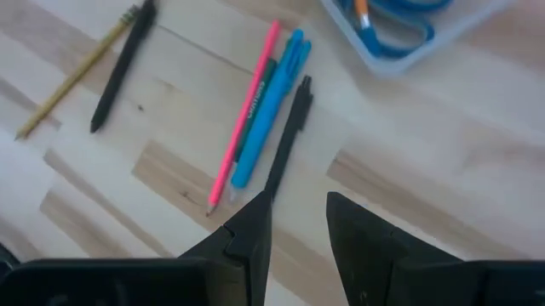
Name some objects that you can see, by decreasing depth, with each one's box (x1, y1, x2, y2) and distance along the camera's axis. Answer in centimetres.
- black pen: [90, 0, 157, 133], 25.7 cm
- green pencil: [235, 58, 278, 162], 22.4 cm
- blue pen: [231, 30, 311, 201], 21.7 cm
- black pen: [265, 76, 313, 201], 21.5 cm
- clear plastic container: [321, 0, 514, 76], 19.4 cm

